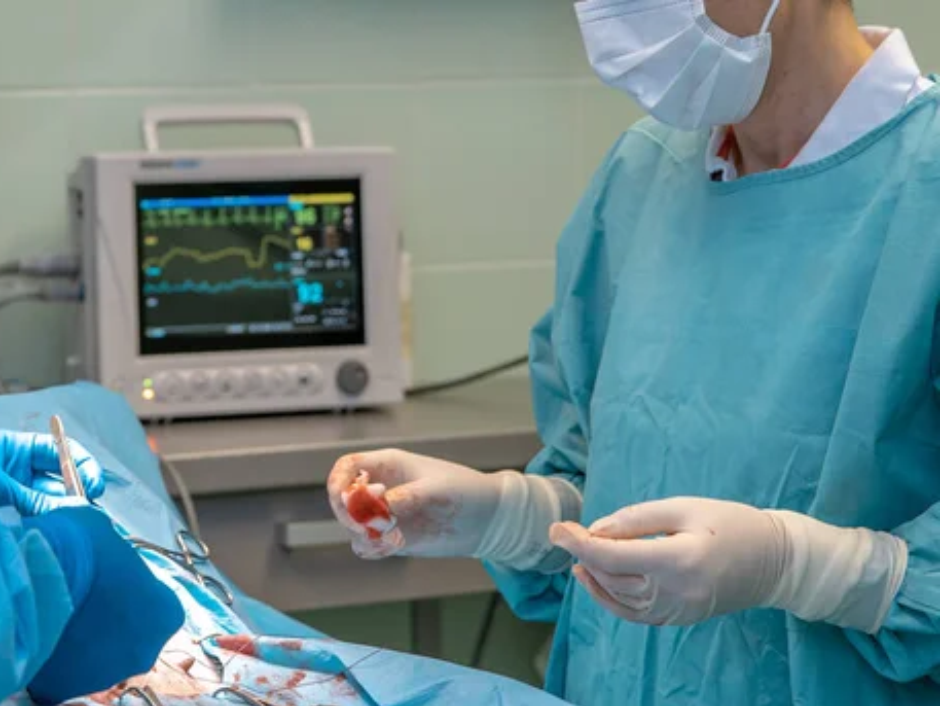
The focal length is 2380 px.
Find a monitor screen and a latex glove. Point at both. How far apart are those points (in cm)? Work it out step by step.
Monitor screen: pixel (249, 266), depth ≈ 258.6 cm
Latex glove: pixel (733, 565), depth ≈ 162.1 cm
Gap across the image ≈ 44.3 cm
Depth gap = 258.6 - 162.1 = 96.5 cm
Total distance = √(gap across the image² + depth gap²) = √(44.3² + 96.5²) = 106.2 cm
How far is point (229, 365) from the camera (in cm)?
258.4
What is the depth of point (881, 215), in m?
1.686
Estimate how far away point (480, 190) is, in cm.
294.0
